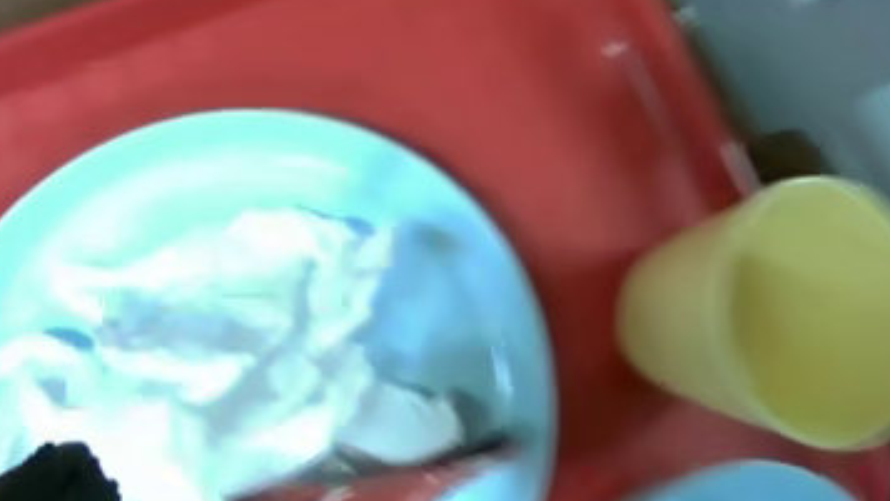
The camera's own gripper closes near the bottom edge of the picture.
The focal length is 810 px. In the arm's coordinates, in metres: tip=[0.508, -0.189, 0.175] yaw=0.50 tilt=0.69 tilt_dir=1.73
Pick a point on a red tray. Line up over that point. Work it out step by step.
Red tray: pixel (447, 21)
Spot straight below the gripper: (362, 405)
Offset right in the picture ≈ 0.028 m
Offset up in the picture ≈ 0.133 m
Picture right, in the arm's axes = (cos(yaw), sin(yaw)) = (cos(0.50), sin(0.50)) = (0.878, 0.479)
Picture up, in the arm's axes = (-sin(yaw), cos(yaw)) = (-0.479, 0.878)
Move = offset right * picture right + offset up * picture up = 0.028 * (0.878, 0.479) + 0.133 * (-0.479, 0.878) = (-0.039, 0.130) m
Goal = tip + move = (0.508, -0.189) + (-0.039, 0.130) = (0.469, -0.059) m
Distance to move = sqrt((-0.039)^2 + 0.130^2) = 0.136 m
Lined up before moving (within 0.02 m)? 0.136 >= 0.02, so no
